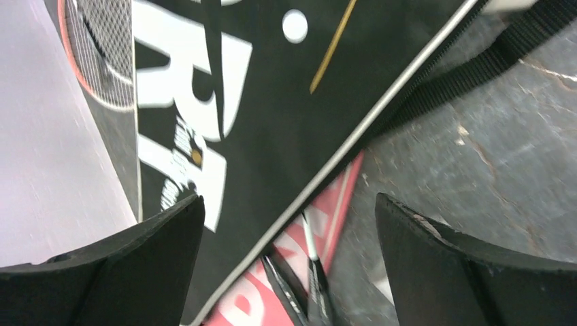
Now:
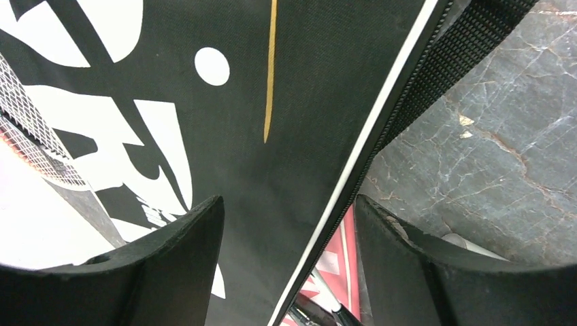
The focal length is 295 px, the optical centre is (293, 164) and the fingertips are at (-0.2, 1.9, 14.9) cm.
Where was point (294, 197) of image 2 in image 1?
[315, 140]
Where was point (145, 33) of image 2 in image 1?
out of view
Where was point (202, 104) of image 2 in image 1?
[273, 51]
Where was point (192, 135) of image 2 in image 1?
[255, 73]
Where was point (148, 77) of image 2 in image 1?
[242, 18]
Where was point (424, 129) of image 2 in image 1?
[431, 130]
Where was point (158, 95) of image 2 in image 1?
[243, 34]
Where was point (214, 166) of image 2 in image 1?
[261, 103]
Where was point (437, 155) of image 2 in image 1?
[434, 153]
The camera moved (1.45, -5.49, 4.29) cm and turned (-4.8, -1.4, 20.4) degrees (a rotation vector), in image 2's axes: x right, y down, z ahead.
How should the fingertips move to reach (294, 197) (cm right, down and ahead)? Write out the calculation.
Match in image 1: (315, 140)
Lens distortion: small
With the camera's turn undone = (315, 140) rotated by (4.8, 1.4, -20.4) degrees = (308, 108)
Parallax in y = 108 - 197 = -89 px
Pixels from centre = 108 - 164 = -56 px
Depth = (focal length · move down - pixels from centre · move ahead) / parallax = (295 · (-5.49) - (-56) · 4.29) / (-89) = (-1619.55 - (-240.24)) / (-89) = -1379.31 / (-89) = 15.5 cm
Right of the camera = (x - centre x) · depth / focal length = (294 - 293) · 15.5 / 295 = 0.1 cm
Down from the camera = (y - centre y) · depth / focal length = (197 - 164) · 15.5 / 295 = 1.7 cm
Offset = (right, down, depth) - fingertips = (0.1, 1.7, 15.5) - (-0.2, 1.9, 14.9) = (0.3, -0.2, 0.6) cm
Is that point where the fingertips would close? yes
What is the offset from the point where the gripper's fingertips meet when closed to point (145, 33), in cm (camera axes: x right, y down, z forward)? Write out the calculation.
Match in image 1: out of view, so can't triangulate
Depth ≈ 13.3 cm
Right of the camera = (x - centre x) · depth / focal length = (145 - 293) · 13.3 / 295 = -6.7 cm
Down from the camera = (y - centre y) · depth / focal length = (33 - 164) · 13.3 / 295 = -5.9 cm
Offset = (right, down, depth) - fingertips = (-6.7, -5.9, 13.3) - (-0.2, 1.9, 14.9) = (-6.5, -7.8, -1.6) cm
Is that point where the fingertips would close? no
